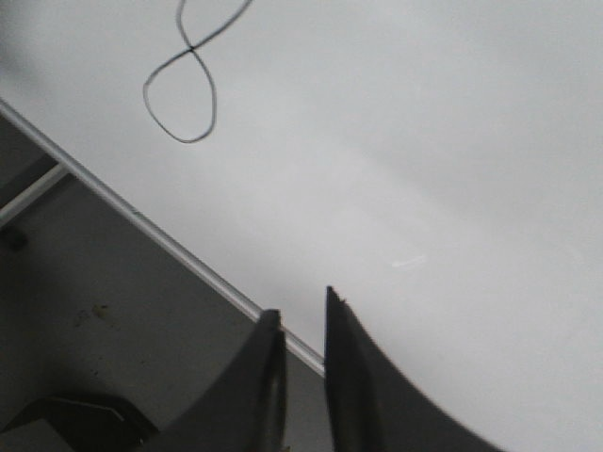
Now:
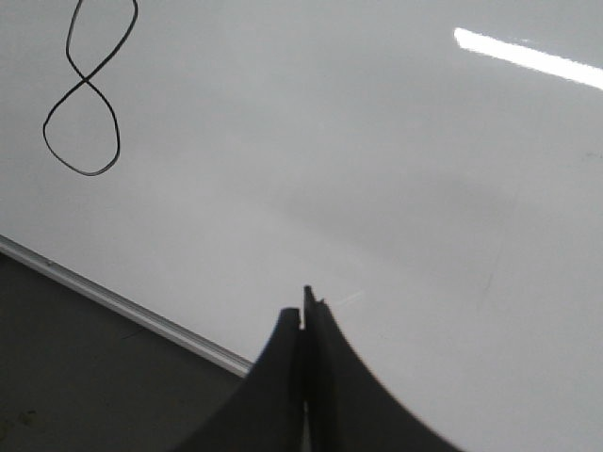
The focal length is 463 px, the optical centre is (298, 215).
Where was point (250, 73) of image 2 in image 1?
[361, 80]
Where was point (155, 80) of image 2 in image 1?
[261, 65]
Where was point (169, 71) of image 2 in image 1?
[276, 59]
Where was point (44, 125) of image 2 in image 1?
[145, 85]
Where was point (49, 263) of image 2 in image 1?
[136, 211]
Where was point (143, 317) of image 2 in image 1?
[215, 281]
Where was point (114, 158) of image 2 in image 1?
[208, 130]
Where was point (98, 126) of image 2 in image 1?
[198, 98]
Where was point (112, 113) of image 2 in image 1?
[213, 88]
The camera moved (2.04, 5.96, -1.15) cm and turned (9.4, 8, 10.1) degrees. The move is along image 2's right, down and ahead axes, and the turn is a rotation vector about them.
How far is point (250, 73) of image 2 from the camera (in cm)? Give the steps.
Match in image 1: (361, 80)
Lens distortion: small
With the camera's turn undone = (361, 80) rotated by (-9.4, -8, -10.1) degrees = (278, 157)
Shift in y = 157 − 73 = 84 px
Pixels from centre = 157 − 215 = -58 px
Depth = (focal length × move down − pixels from centre × move ahead) / shift = (463 × 5.96 − (-58) × (-1.15)) / 84 = (2759.48 − 66.7) / 84 = 2692.78 / 84 = 32.1 cm
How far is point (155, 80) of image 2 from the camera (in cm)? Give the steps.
Match in image 1: (261, 65)
Lens distortion: small
With the camera's turn undone = (261, 65) rotated by (-9.4, -8, -10.1) degrees = (179, 157)
Shift in y = 157 − 80 = 77 px
Pixels from centre = 157 − 215 = -58 px
Depth = (focal length × move down − pixels from centre × move ahead) / shift = (463 × 5.96 − (-58) × (-1.15)) / 77 = (2759.48 − 66.7) / 77 = 2692.78 / 77 = 35.0 cm
